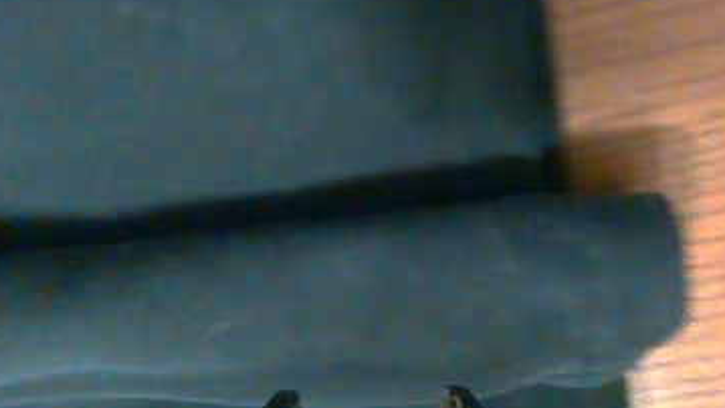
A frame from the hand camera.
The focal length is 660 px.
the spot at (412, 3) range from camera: 5.3 in
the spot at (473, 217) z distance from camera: 5.6 in
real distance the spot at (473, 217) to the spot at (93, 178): 3.5 in
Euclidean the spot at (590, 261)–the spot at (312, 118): 2.6 in
